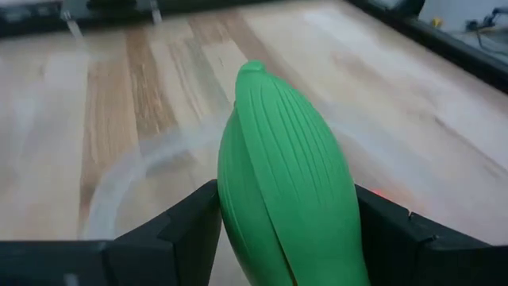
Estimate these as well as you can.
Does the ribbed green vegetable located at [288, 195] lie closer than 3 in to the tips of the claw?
yes
